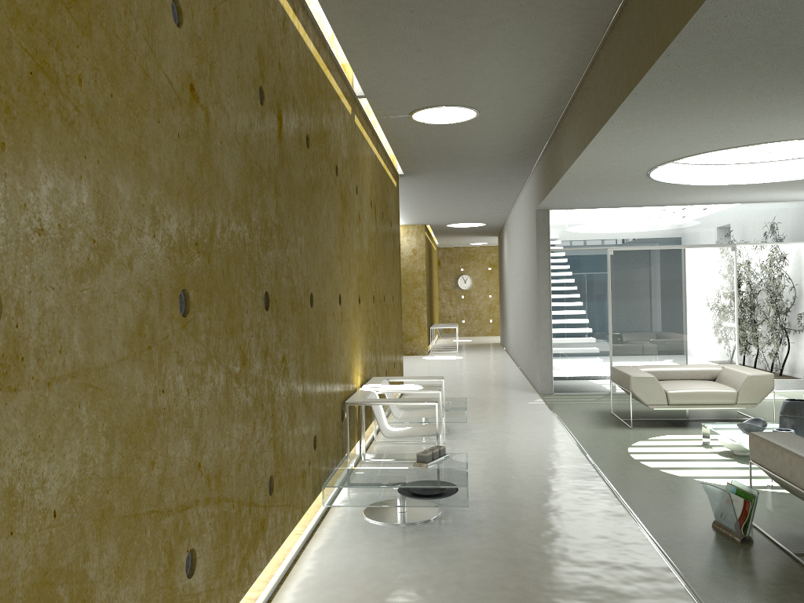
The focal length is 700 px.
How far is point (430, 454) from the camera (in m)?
4.817
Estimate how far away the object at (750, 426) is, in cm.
601.7
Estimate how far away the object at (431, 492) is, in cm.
451.2
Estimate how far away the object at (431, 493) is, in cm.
451.2
